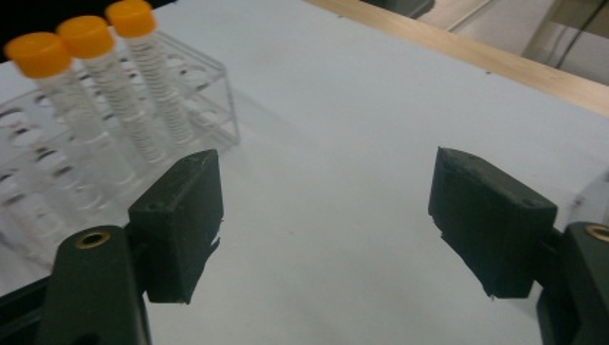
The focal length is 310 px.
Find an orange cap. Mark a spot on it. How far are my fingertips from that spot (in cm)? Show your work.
Where the fingertips would meet: at (328, 190), depth ~ 11.2 cm
Orange cap: at (36, 52), depth ~ 13.0 cm
Forward = object depth - fingertip depth = 13.0 - 11.2 = 1.8 cm
Right of the fingertips ~ -12.1 cm
Down from the fingertips ~ -5.7 cm
Straight-line distance = sqrt(forward**2 + right**2 + down**2) = sqrt(1.8**2 + (-12.1)**2 + (-5.7)**2) = 13.5 cm
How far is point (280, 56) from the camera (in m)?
0.35
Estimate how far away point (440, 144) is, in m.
0.27
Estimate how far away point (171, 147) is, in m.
0.22
